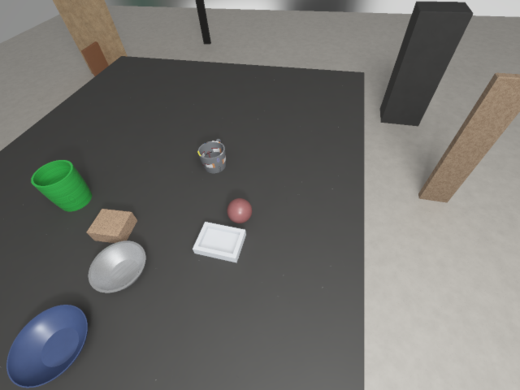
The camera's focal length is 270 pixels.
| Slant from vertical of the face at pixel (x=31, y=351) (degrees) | 49° |
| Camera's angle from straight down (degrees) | 40° |
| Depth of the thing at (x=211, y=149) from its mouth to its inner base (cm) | 5.1 cm |
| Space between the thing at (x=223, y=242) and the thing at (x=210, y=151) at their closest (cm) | 16.7 cm |
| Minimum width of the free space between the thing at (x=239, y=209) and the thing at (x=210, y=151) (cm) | 13.4 cm |
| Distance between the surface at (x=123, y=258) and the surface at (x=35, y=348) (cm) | 19.4 cm |
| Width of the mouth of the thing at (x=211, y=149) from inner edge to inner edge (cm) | 6.4 cm |
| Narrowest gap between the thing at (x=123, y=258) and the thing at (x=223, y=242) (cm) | 9.1 cm |
